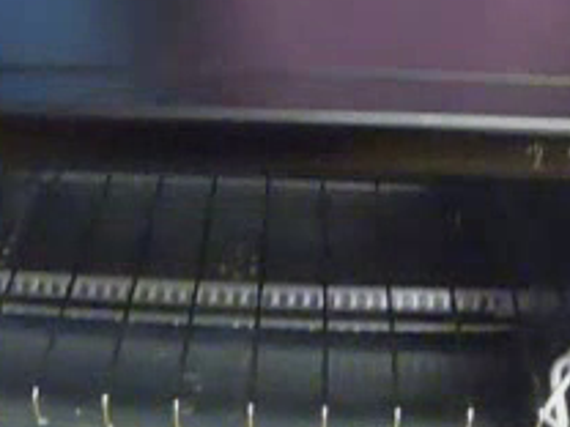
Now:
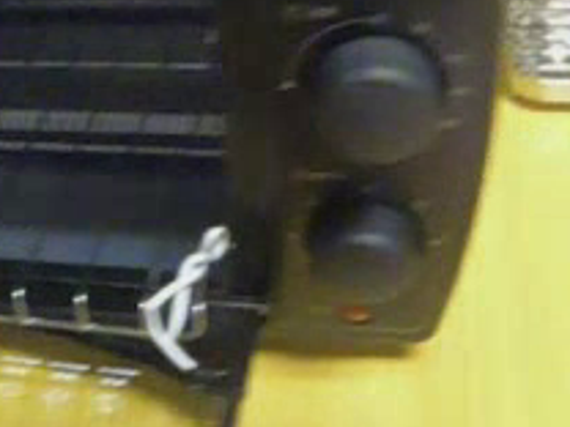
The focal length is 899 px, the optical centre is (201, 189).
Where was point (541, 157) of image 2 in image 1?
out of view
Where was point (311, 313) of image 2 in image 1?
out of view
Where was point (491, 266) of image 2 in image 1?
out of view
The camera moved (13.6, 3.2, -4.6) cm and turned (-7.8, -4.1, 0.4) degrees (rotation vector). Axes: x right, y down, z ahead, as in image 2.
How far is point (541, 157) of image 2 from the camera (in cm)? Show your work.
In image 1: out of view, so can't triangulate
Estimated depth: about 42.3 cm
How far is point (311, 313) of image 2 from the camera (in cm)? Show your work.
In image 1: out of view, so can't triangulate
Estimated depth: about 32.4 cm
